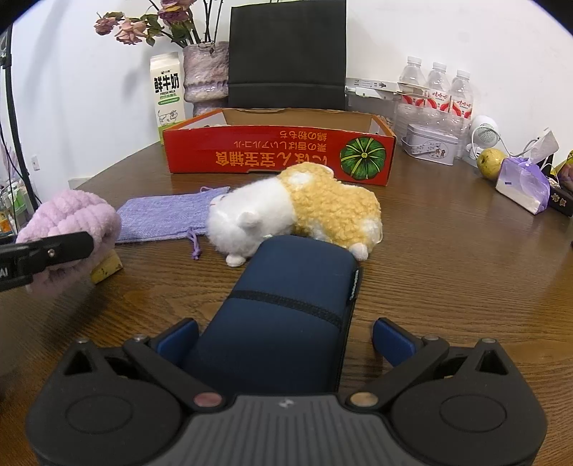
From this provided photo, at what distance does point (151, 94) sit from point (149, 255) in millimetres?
715

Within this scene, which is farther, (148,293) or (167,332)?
(148,293)

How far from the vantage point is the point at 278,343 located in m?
0.107

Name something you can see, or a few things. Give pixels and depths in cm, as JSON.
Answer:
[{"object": "navy fabric case", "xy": [286, 315], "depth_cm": 11.7}, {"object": "white-and-yellow plush hamster", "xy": [297, 212], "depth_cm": 19.9}]

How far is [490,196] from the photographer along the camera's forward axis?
0.344 metres

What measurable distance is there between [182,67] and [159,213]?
0.458 meters

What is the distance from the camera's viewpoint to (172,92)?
48.0cm

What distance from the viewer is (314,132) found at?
0.979 ft

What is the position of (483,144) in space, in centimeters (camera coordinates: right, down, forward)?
(45.0, -26.0, 44.8)

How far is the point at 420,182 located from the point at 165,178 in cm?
38.3

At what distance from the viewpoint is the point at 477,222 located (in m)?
0.269

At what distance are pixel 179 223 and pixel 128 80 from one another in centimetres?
76.7

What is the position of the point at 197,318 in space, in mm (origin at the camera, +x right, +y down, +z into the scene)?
(-58, 38, 161)

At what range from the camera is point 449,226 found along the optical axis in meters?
0.258

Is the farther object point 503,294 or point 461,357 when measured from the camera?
point 503,294

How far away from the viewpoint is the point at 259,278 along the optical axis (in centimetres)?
13.8

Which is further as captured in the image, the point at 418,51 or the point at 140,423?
the point at 418,51

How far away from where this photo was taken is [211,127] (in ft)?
1.026
